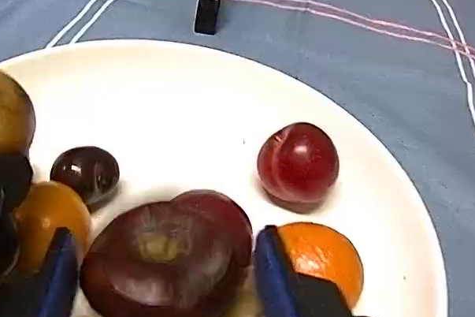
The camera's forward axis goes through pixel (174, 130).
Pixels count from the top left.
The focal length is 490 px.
Estimate the camera-relative 3D coordinates of the red plum. Units: centimetres. Axes: x right, y up, z forward.
=> [5.7, -2.1, 21.3]
